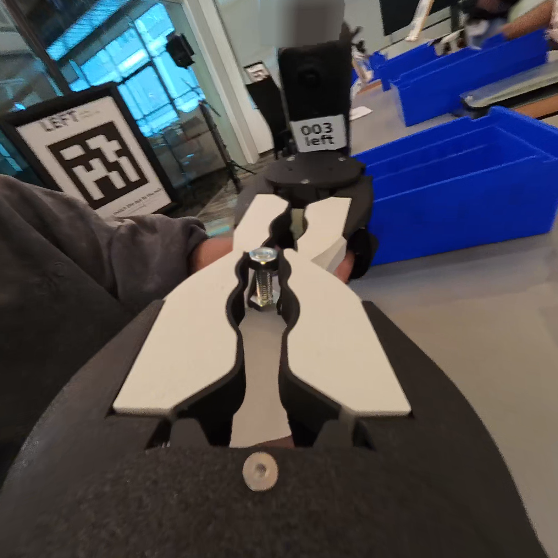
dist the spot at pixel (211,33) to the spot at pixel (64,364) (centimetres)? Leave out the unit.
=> 546.1
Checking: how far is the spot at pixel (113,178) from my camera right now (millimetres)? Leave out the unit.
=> 644
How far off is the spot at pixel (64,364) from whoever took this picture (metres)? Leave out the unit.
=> 0.335
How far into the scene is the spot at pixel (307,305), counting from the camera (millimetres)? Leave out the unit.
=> 93
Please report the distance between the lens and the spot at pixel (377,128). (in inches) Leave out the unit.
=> 34.8
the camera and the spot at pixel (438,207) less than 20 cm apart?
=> no
